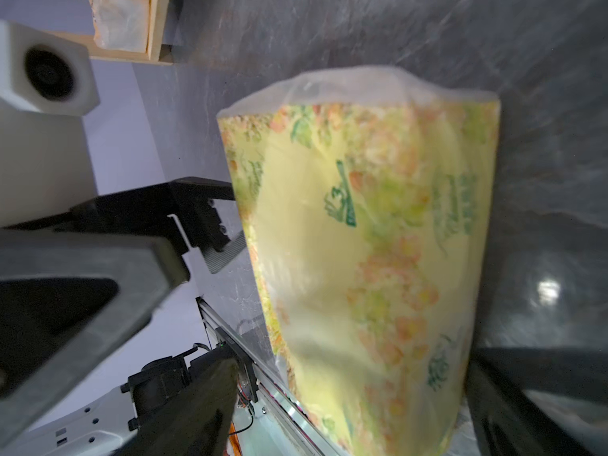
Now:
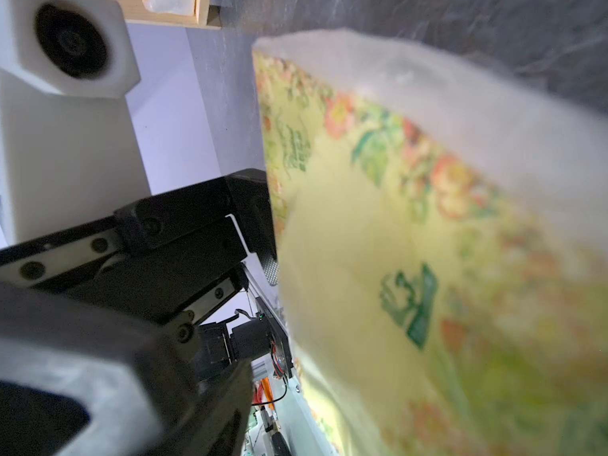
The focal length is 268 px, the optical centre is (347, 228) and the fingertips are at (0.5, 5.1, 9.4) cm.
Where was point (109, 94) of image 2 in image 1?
[72, 113]
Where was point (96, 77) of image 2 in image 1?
[64, 100]
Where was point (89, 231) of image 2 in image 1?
[49, 223]
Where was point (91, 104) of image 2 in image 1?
[56, 120]
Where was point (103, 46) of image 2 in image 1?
[71, 78]
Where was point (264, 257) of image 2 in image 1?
[207, 250]
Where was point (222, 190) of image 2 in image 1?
[167, 193]
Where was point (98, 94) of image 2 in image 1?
[64, 113]
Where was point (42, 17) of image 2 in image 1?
[29, 57]
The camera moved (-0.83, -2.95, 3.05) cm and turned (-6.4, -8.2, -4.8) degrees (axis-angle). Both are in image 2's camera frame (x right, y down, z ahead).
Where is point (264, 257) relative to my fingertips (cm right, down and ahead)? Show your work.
Same point in image 1: (207, 250)
Lens distortion: small
Corrected for the turn = (207, 250) rotated by (6.4, 8.2, 4.8) degrees = (253, 210)
Parallax in y = 210 − 257 = -47 px
Pixels from centre = 210 − 228 = -18 px
Depth = (focal length × move down − pixels from centre × move ahead) / parallax = (268 × (-2.95) − (-18) × 3.05) / (-47) = (-790.6 − (-54.9)) / (-47) = -735.7 / (-47) = 15.7 cm
Right of the camera = (x − centre x) × depth / focal length = (264 − 347) × 15.7 / 268 = -4.9 cm
Down from the camera = (y − centre y) × depth / focal length = (257 − 228) × 15.7 / 268 = 1.7 cm
Offset = (right, down, depth) − fingertips = (-4.9, 1.7, 15.7) − (0.5, 5.1, 9.4) = (-5.4, -3.4, 6.3) cm
Would closing now pinch that exact spot? no
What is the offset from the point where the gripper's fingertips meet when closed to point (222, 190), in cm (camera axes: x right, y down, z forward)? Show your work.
Same point in image 1: (167, 193)
Lens distortion: small
Corrected for the turn = (167, 193) rotated by (6.4, 8.2, 4.8) degrees = (219, 153)
Parallax in y = 153 − 190 = -37 px
Pixels from centre = 153 − 228 = -75 px
Depth = (focal length × move down − pixels from centre × move ahead) / parallax = (268 × (-2.95) − (-75) × 3.05) / (-37) = (-790.6 − (-228.75)) / (-37) = -561.85 / (-37) = 15.2 cm
Right of the camera ≈ -7.1 cm
Down from the camera ≈ -2.0 cm
Offset = (right, down, depth) − fingertips = (-7.1, -2.0, 15.2) − (0.5, 5.1, 9.4) = (-7.6, -7.1, 5.8) cm
Would closing now pinch that exact spot? no
